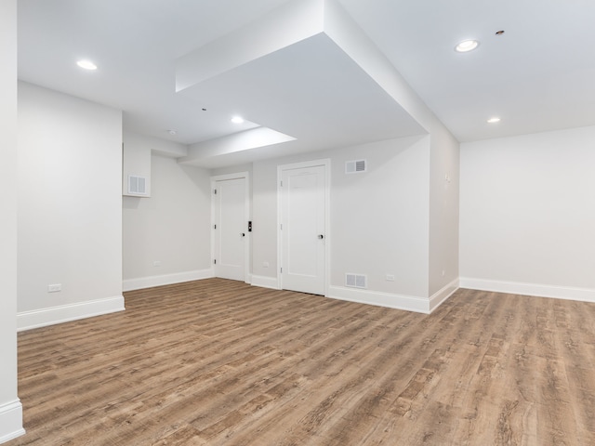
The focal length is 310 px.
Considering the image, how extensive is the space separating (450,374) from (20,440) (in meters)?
2.88

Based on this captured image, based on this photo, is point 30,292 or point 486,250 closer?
point 30,292

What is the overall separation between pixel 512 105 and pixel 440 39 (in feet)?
6.97

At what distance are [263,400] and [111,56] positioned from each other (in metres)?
3.32

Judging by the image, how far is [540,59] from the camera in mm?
2889

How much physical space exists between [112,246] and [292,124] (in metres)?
2.95

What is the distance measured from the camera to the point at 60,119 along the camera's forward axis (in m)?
3.76

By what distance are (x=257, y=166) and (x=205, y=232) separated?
6.72 feet

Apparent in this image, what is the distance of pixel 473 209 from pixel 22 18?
657 cm

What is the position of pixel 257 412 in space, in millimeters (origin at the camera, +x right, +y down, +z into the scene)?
(-254, 1214, 1974)

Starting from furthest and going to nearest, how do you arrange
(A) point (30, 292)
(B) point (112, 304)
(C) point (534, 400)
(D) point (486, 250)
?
1. (D) point (486, 250)
2. (B) point (112, 304)
3. (A) point (30, 292)
4. (C) point (534, 400)

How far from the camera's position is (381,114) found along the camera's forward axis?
3.50 m

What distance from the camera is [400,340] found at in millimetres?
3229

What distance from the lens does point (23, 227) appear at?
3471 mm

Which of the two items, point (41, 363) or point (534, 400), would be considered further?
point (41, 363)

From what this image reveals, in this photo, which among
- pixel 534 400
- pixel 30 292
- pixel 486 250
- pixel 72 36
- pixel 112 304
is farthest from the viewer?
pixel 486 250

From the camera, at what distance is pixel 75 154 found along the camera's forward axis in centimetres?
388

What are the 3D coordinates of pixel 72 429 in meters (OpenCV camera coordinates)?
(-1.31, 1.20, 1.79)

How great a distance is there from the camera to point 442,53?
9.27 ft

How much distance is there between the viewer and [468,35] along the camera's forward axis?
2.55 metres

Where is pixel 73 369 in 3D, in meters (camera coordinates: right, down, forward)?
(-1.86, 1.22, 2.56)

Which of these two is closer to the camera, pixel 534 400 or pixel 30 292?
pixel 534 400

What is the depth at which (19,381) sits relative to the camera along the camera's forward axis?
234 centimetres
